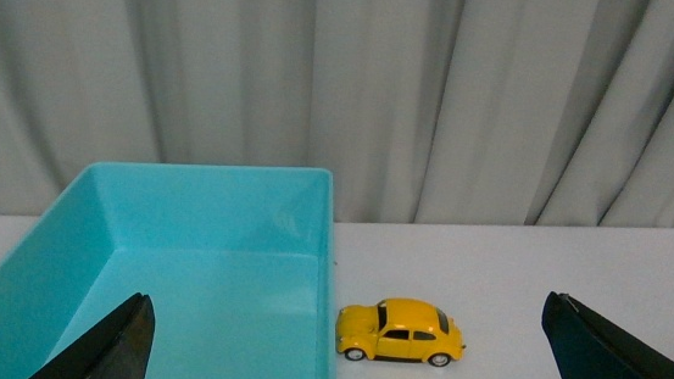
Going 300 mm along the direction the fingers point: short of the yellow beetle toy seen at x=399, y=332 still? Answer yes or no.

No

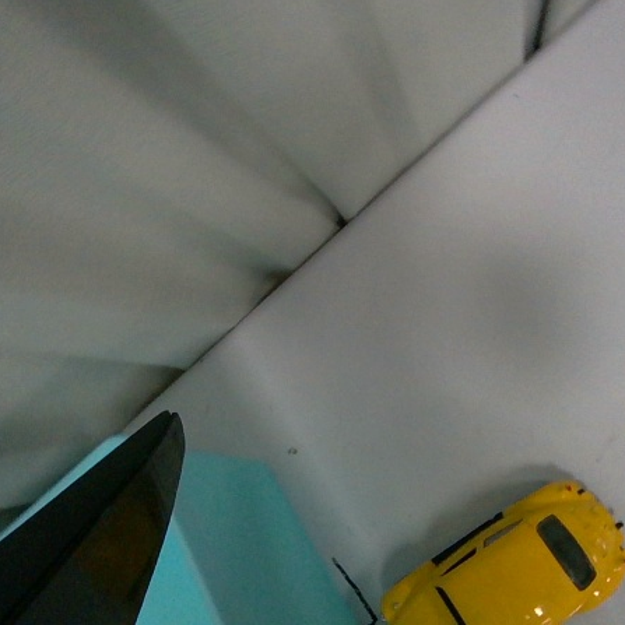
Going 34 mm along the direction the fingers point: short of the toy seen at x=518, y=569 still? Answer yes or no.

Yes

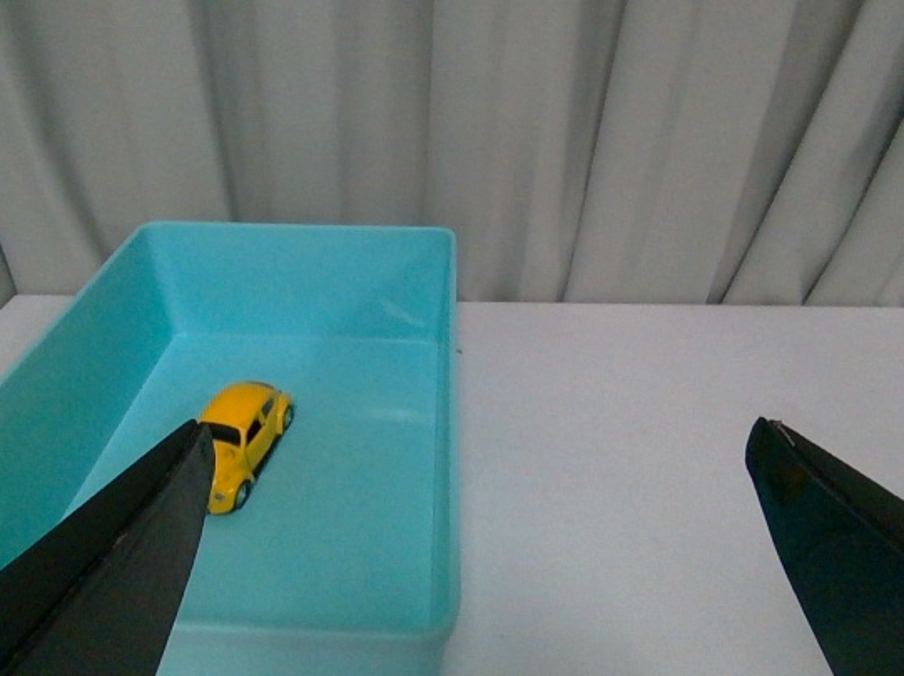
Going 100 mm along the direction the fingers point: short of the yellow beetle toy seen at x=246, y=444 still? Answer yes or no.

Yes

